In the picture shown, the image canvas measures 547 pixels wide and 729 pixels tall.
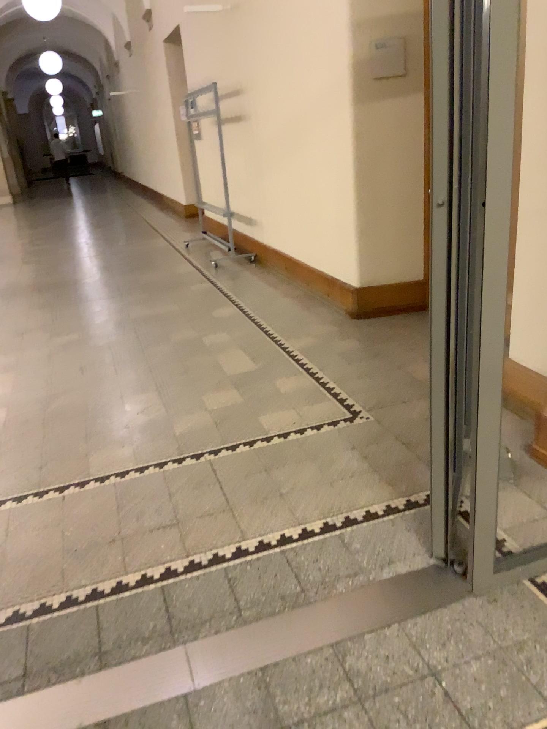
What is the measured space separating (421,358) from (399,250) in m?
1.05

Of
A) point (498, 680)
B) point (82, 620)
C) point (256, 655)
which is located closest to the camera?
point (498, 680)

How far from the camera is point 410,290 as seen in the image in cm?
428

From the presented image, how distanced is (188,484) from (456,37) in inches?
71.5

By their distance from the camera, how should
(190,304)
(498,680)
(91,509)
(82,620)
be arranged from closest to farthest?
(498,680)
(82,620)
(91,509)
(190,304)

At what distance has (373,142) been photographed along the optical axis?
391 centimetres

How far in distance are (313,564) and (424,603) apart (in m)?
0.37

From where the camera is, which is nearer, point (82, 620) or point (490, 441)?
point (490, 441)

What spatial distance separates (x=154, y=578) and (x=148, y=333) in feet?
8.55

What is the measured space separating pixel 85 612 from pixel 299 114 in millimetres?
3922

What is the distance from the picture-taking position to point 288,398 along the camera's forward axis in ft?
10.3

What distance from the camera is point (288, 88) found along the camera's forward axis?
4.75 meters

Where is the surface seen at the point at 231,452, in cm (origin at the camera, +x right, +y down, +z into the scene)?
(-18, 42, 267)

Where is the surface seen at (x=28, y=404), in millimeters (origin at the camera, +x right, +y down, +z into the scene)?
(-1344, 264, 3340)

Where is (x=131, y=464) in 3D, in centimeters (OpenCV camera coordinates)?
(-62, 47, 264)

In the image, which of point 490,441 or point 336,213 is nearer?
point 490,441

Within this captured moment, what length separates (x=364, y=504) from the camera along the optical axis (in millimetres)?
2207

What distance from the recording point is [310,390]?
10.5ft

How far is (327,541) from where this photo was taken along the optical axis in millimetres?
2029

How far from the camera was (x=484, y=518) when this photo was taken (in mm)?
1674

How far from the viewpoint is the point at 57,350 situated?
4.14 metres

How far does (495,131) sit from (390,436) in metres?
1.49

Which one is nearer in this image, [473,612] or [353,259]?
[473,612]
